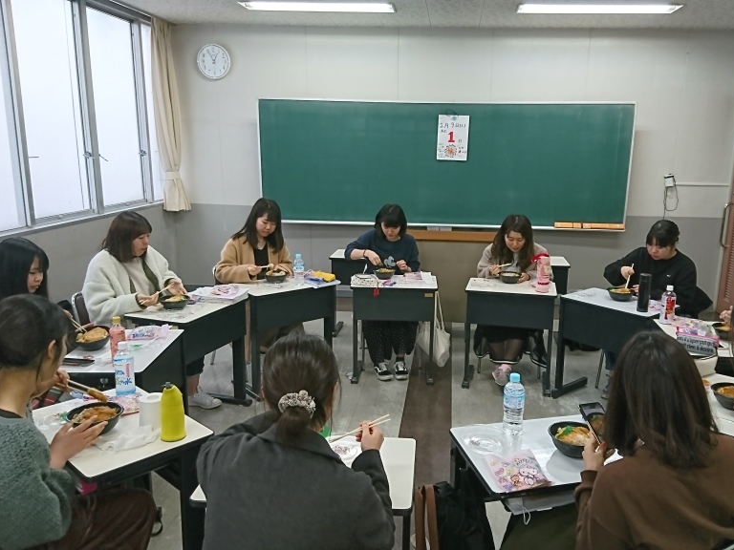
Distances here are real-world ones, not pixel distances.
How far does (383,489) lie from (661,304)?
2.77 meters

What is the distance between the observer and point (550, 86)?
558 centimetres

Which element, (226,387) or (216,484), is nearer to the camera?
(216,484)

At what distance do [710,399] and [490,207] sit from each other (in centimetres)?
376

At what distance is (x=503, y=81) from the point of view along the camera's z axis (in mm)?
5642

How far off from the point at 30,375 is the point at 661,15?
534 cm

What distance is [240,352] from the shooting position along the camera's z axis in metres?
3.86

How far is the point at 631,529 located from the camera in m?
1.31

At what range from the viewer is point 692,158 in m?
5.51

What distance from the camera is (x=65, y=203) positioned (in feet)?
15.8

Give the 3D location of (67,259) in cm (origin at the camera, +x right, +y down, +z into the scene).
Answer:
(-232, -12, 466)

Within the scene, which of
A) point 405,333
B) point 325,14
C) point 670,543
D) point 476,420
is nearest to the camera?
point 670,543

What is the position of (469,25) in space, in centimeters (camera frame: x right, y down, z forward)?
(100, -242, 549)

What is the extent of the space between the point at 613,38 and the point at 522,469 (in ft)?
16.5

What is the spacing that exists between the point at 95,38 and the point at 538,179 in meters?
4.24

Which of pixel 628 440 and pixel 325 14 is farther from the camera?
pixel 325 14

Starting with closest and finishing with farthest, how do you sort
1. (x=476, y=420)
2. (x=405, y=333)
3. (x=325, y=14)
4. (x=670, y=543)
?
(x=670, y=543)
(x=476, y=420)
(x=405, y=333)
(x=325, y=14)

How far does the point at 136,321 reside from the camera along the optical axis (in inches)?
129

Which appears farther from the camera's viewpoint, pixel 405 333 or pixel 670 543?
pixel 405 333

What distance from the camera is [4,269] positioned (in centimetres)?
270

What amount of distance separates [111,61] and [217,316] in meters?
3.25

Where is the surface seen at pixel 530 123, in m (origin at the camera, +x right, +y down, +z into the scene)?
(1.62, -1.50, 5.55)

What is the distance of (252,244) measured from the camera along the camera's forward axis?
4.19 meters
